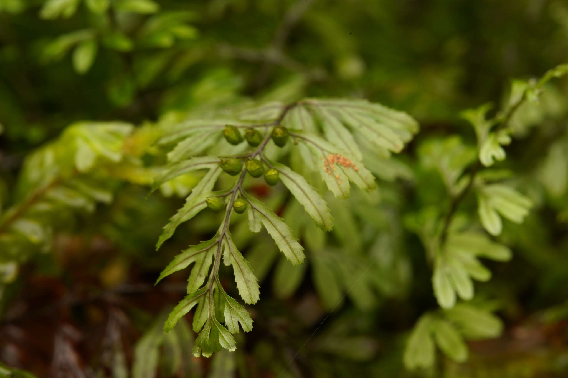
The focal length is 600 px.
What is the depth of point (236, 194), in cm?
8.0
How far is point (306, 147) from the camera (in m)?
0.086
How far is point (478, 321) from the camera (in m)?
0.109
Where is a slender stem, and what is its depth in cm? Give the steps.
Location: (241, 190)
Edges: (210, 308), (289, 103)
Apparent size = √((289 − 210)² + (308 − 103)²) = 220 px
Actual size ≈ 2.9 cm
Depth = focal length × actual size / apparent size = 600 × 2.9 / 220 = 7.9 cm
